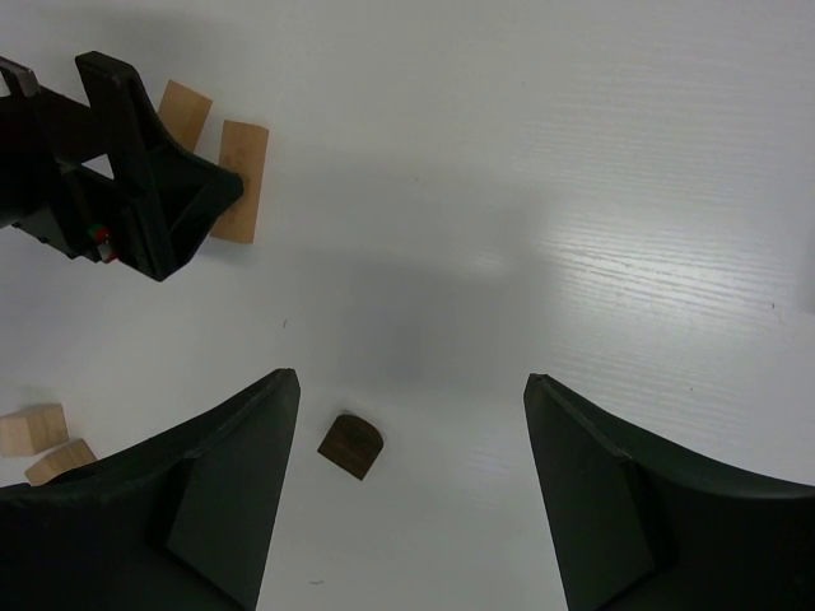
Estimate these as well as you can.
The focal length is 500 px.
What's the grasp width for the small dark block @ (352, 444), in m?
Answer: approximately 0.035 meters
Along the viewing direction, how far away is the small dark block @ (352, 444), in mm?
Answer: approximately 321 millimeters
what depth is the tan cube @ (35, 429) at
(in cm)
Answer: approximately 36.3 centimeters
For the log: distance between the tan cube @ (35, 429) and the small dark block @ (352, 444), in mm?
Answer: approximately 242 millimeters
